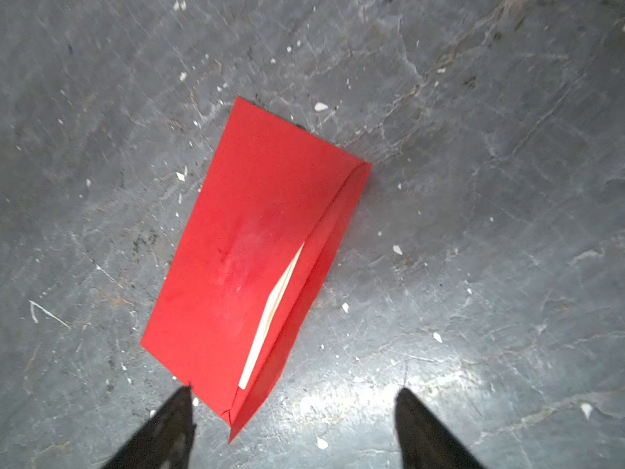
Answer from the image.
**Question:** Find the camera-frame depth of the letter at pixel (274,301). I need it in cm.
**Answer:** 21 centimetres.

